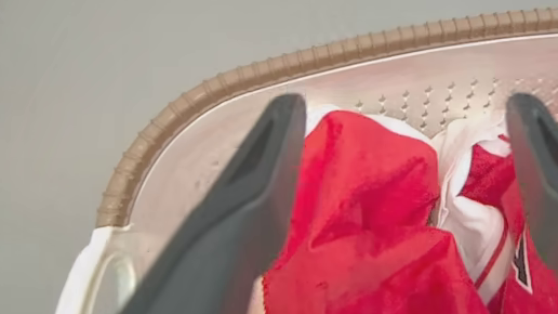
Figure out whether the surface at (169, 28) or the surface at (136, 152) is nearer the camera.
Going with the surface at (136, 152).
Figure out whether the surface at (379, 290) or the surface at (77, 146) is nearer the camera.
Going with the surface at (379, 290).
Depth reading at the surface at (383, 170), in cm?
Its depth is about 25.2 cm.
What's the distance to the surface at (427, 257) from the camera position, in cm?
Approximately 25.6 cm.
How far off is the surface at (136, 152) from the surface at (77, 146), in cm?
Looks like 20.6 cm.
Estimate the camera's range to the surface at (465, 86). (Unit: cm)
It's roughly 25.7 cm from the lens.
